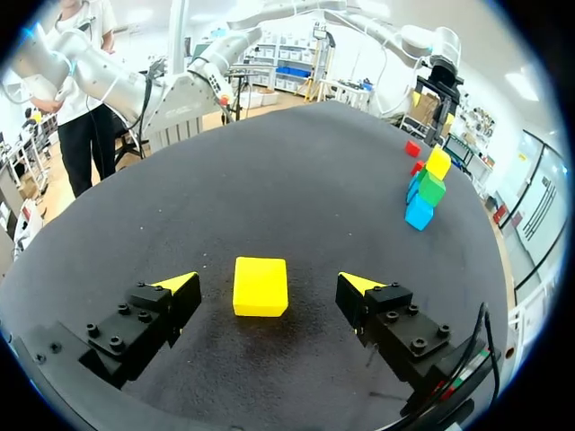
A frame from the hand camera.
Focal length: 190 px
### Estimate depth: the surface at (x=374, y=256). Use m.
Depth: 0.159m.

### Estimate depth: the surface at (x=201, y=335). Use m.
Depth: 0.095m.

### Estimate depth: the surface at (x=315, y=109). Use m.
Depth: 0.484m.

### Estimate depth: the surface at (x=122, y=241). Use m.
Depth: 0.128m.

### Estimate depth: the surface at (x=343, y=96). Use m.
Depth: 3.139m.

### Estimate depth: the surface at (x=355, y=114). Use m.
Depth: 0.550m.

